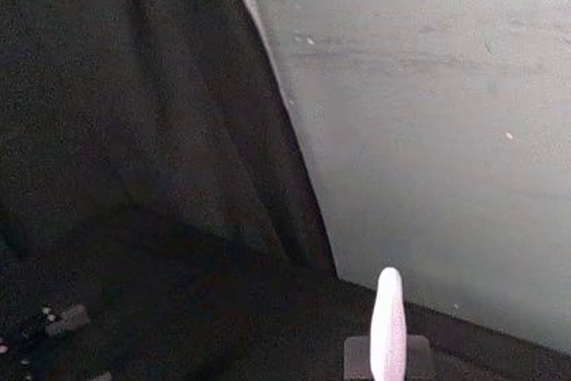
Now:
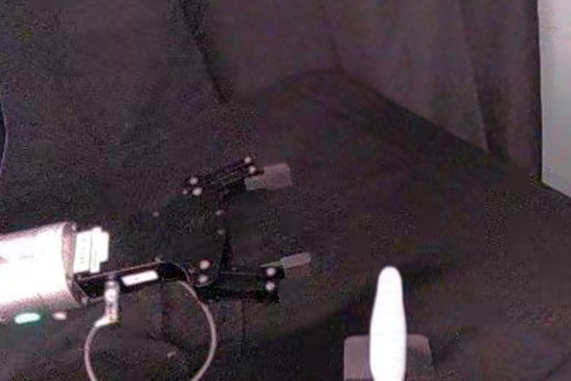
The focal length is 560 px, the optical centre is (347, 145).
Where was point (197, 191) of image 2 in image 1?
[2, 349]
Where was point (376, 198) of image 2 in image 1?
[174, 314]
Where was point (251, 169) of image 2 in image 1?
[50, 317]
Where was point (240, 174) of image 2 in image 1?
[41, 324]
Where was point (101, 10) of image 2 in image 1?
out of view
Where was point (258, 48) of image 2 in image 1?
[48, 202]
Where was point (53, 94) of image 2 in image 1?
out of view
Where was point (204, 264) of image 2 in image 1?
out of view
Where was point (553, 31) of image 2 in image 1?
[308, 139]
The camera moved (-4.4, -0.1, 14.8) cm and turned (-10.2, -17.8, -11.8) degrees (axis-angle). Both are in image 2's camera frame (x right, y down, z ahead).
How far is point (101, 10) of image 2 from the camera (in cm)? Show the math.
Match in image 1: out of view, so can't triangulate
Depth by eye ≈ 72.8 cm
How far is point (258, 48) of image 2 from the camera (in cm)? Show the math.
Match in image 1: (48, 202)
Lens distortion: small
Without the rotation = (48, 202) rotated by (10.2, 17.8, 11.8) degrees = (249, 62)
Disparity in y = 62 - 48 = 14 px
Pixels from centre = 62 - 145 = -83 px
Depth = (focal length × move down - pixels from centre × move ahead) / disparity = (560 × (-0.1) - (-83) × 14.8) / 14 = (-56 - (-1228.4)) / 14 = 1172.4 / 14 = 83.7 cm
